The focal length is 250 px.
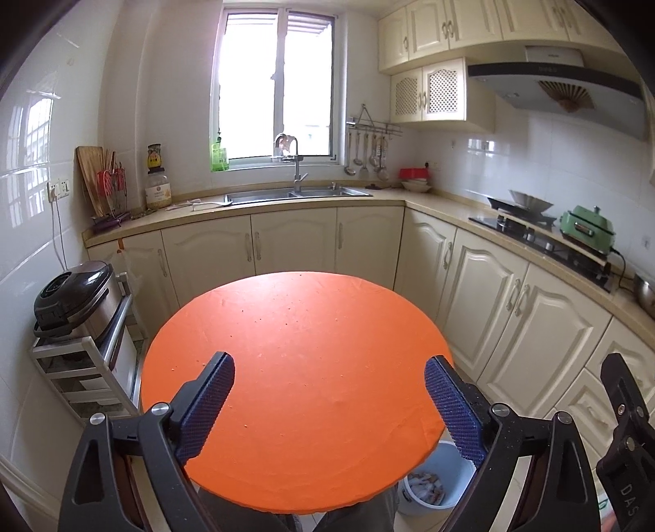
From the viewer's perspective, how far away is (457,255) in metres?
1.222

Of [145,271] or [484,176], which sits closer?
[145,271]

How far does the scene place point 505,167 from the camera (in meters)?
1.185

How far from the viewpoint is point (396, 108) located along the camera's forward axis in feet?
5.016

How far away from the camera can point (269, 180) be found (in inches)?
64.26

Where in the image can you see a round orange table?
[299,368]

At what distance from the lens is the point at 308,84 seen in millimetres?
1433

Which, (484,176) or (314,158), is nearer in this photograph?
(484,176)

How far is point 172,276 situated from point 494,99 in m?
2.156

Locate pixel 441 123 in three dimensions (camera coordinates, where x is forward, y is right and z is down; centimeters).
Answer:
(130.7, 71.9, -104.1)

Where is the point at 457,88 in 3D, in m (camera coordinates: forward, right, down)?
(1.003, 0.728, -1.116)

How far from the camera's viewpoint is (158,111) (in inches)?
43.63

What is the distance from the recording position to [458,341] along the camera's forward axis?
4.310 ft

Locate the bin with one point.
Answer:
(442, 474)

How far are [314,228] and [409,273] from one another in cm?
67.9

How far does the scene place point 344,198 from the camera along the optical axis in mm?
1391

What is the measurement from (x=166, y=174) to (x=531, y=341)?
223.8cm

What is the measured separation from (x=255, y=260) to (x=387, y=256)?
0.864 metres

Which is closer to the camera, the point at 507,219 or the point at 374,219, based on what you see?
the point at 507,219

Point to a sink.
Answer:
(294, 194)

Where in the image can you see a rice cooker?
(74, 299)
